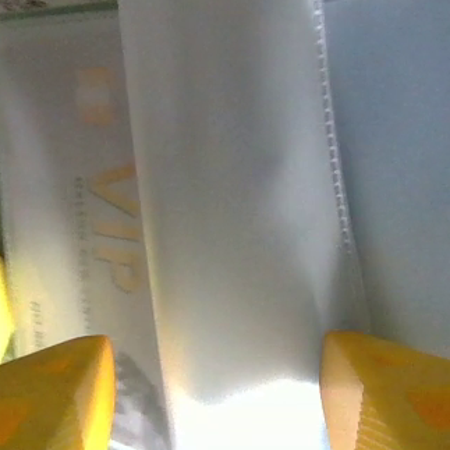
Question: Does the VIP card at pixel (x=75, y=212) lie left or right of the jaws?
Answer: left

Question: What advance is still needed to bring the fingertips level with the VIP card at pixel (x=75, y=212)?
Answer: 3.2 cm

